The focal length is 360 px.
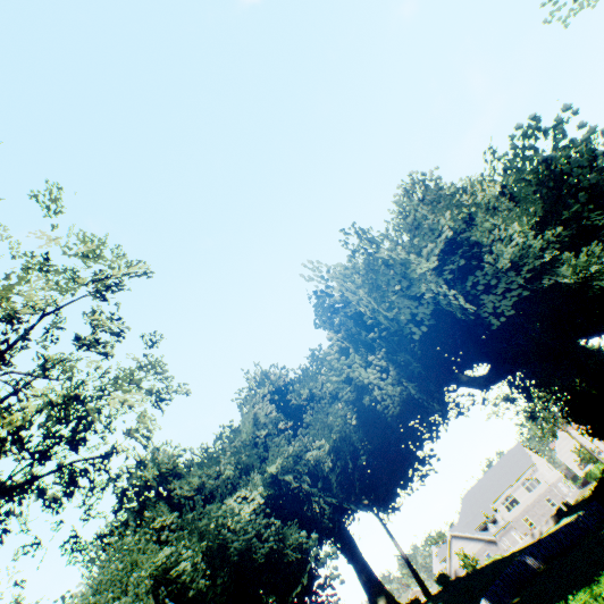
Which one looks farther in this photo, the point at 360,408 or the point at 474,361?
the point at 360,408

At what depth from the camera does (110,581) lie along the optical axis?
24610 mm

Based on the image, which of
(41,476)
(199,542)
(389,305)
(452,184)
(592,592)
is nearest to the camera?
(592,592)

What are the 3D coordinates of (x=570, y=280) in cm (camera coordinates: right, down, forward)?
(1330, -100, 1787)

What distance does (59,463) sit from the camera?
1484cm

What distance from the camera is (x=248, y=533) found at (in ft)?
81.1

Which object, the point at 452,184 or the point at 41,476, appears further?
the point at 452,184

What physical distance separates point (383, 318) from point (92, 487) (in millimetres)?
14570

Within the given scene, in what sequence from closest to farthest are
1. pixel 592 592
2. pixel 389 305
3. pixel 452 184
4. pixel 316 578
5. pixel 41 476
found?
pixel 592 592 → pixel 41 476 → pixel 389 305 → pixel 316 578 → pixel 452 184

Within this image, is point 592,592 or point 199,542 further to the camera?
point 199,542

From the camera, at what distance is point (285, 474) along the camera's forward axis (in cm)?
3036

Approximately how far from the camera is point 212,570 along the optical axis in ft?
80.8

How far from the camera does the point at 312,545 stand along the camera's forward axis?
27.1 m

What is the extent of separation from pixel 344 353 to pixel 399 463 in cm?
1779

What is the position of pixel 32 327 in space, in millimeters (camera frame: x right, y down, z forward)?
(-9701, 948, 13166)

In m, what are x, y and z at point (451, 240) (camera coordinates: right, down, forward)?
(7.39, -3.01, 17.95)

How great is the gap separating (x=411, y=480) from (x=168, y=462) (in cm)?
2430

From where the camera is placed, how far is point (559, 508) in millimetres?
49799

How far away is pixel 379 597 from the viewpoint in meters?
34.8

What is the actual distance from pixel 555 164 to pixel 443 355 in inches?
508

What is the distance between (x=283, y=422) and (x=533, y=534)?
4075 cm

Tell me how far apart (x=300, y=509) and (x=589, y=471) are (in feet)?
243

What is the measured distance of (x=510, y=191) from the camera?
812 inches
